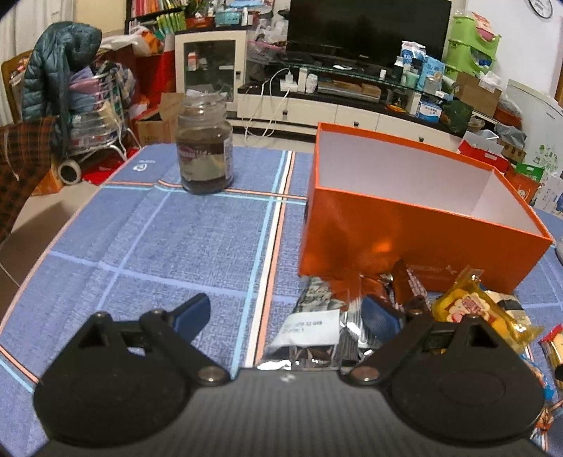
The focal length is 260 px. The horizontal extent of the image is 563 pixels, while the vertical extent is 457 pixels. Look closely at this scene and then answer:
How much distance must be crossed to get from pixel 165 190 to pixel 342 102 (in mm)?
1256

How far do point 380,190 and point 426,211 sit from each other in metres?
0.184

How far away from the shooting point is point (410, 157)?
1.071 ft

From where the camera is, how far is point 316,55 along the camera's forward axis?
1.380 meters

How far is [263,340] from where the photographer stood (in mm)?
207

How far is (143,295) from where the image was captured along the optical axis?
22.4 centimetres

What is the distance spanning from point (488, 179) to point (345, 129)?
246mm

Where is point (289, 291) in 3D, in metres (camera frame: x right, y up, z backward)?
(-0.001, -0.056, -0.248)

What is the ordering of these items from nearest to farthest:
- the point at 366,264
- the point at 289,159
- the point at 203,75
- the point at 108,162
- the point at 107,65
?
the point at 366,264, the point at 289,159, the point at 107,65, the point at 108,162, the point at 203,75

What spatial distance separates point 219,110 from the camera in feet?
1.005

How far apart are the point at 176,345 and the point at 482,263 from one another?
0.280 m

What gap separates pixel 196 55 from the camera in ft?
4.351

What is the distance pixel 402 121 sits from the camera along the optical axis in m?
1.310

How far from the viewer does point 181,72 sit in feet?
4.508

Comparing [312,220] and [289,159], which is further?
[289,159]

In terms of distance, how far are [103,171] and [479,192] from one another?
154.1cm

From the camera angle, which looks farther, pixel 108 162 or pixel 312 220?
pixel 108 162

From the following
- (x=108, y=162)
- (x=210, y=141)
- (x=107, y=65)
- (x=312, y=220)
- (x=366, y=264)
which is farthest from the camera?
(x=108, y=162)

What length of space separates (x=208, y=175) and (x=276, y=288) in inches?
7.25

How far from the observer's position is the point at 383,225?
0.659ft

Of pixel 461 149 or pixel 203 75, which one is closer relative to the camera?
pixel 461 149

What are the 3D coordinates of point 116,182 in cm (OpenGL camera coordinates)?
(-29.2, 8.4, -36.4)

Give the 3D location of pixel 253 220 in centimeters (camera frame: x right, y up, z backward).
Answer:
(-4.6, 1.6, -32.1)
